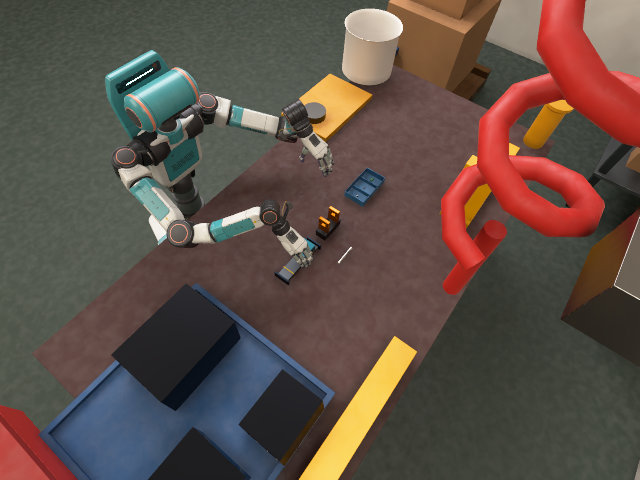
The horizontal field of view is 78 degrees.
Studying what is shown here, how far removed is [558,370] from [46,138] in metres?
3.836

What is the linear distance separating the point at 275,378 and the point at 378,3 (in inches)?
170.06

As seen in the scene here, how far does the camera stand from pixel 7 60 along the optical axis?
3.470 metres

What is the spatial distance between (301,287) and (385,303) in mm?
326

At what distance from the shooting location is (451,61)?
2804 mm

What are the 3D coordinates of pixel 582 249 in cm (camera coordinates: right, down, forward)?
(179.1, 6.5, 269.2)

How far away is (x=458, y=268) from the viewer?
1197mm

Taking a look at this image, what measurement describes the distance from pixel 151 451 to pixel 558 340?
224.3 centimetres

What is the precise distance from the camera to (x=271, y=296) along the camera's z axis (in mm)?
1493

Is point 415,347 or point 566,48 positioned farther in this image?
point 415,347

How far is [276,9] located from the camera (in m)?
4.099

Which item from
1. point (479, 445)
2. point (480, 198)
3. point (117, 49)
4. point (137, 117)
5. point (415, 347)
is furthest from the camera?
point (117, 49)

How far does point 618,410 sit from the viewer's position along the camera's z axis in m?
2.148

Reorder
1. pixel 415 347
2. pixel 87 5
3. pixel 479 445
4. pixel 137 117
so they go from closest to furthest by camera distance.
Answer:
pixel 137 117 < pixel 415 347 < pixel 479 445 < pixel 87 5

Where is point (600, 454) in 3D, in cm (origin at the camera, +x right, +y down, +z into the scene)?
(144.2, 110.3, 202.9)

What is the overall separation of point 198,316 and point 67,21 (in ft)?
13.284

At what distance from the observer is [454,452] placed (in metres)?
2.003

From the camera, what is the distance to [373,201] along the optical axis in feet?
5.755

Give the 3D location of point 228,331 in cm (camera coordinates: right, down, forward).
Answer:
(-28.9, 28.9, 124.4)

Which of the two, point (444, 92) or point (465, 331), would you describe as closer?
point (444, 92)

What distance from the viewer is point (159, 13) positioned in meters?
3.963

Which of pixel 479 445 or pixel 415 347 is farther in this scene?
pixel 479 445

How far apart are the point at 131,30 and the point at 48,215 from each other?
7.136ft
